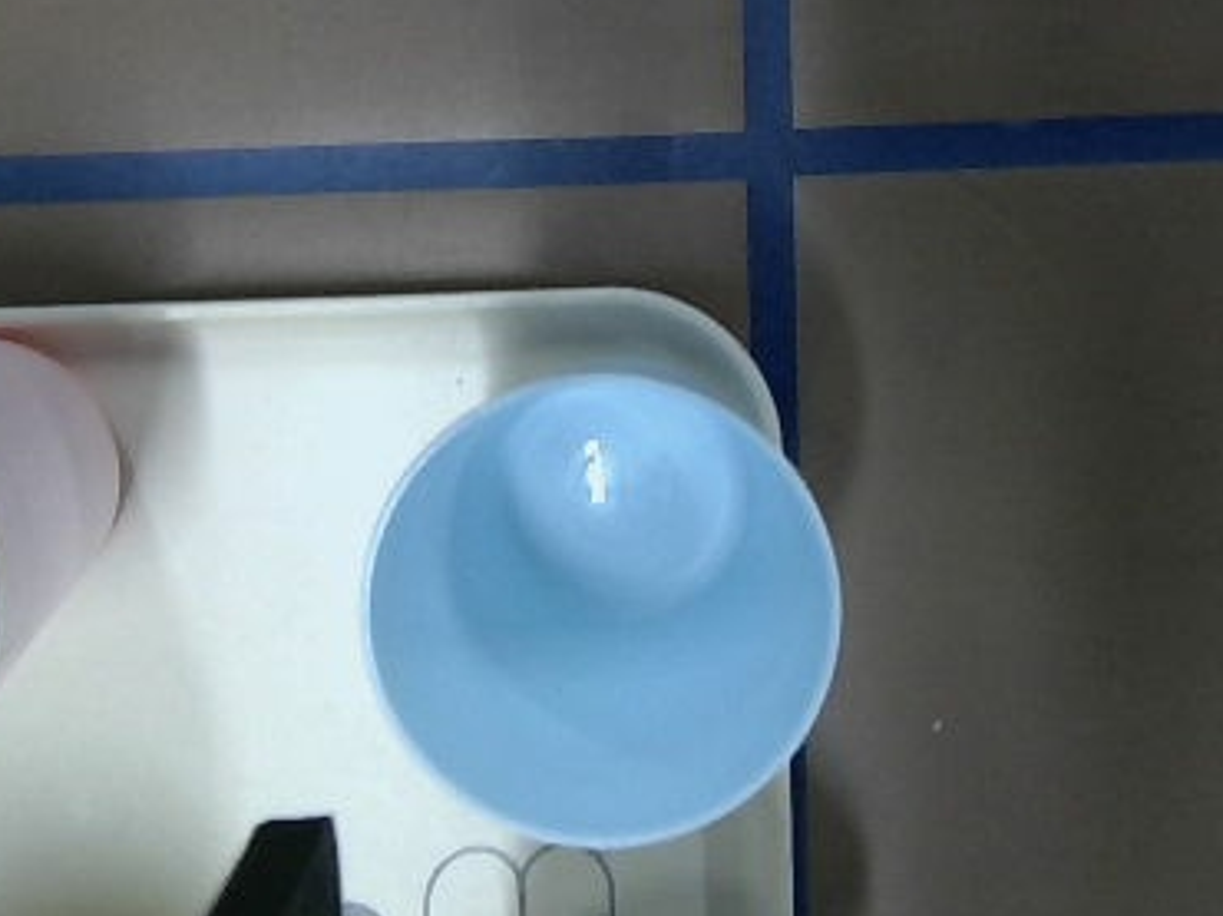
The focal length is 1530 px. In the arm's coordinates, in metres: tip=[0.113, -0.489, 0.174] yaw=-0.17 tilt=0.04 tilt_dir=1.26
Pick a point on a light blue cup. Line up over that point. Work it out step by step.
Light blue cup: pixel (603, 590)
Where the gripper would land: (774, 571)
Error right in the picture ~ -0.035 m
Error up in the picture ~ -0.017 m
Picture right, in the arm's axes = (cos(yaw), sin(yaw)) = (cos(-0.17), sin(-0.17)) = (0.986, -0.169)
Picture up, in the arm's axes = (-sin(yaw), cos(yaw)) = (0.169, 0.986)
Move = error right * picture right + error up * picture up = -0.035 * (0.986, -0.169) + (-0.017) * (0.169, 0.986) = (-0.037, -0.011) m
Goal = tip + move = (0.113, -0.489) + (-0.037, -0.011) = (0.076, -0.500) m
Length of the move = sqrt((-0.037)**2 + (-0.011)**2) = 0.039 m
Lined up already (within 0.02 m)? 0.039 >= 0.02, so no
